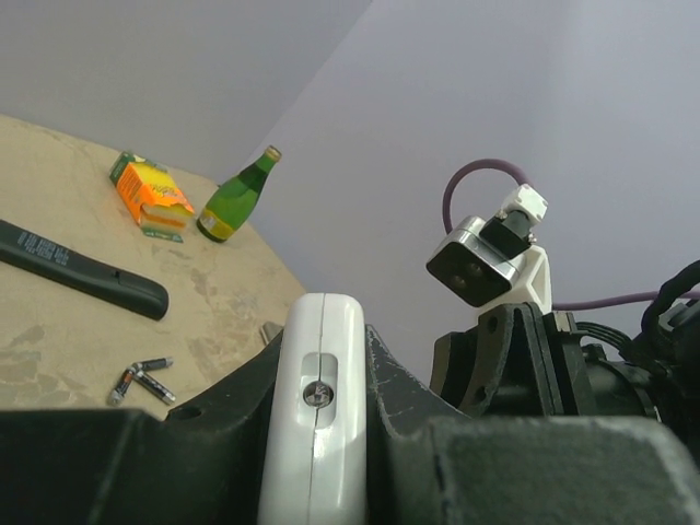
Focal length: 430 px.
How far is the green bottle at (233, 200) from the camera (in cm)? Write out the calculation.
True size: about 18.4 cm
Endpoints: (206, 235), (275, 149)
Size in the image = sqrt((275 - 206)^2 + (235 - 149)^2) = 110 px
Distance = focal length * true size / size in the image = 430 * 18.4 / 110 = 71.9 cm
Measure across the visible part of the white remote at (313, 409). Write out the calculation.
True size: about 1.6 cm
Endpoints: (271, 409), (365, 409)
Size in the image = 365 - 271 = 94 px
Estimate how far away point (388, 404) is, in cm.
8.2
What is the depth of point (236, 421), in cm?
7.1
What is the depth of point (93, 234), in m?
0.507
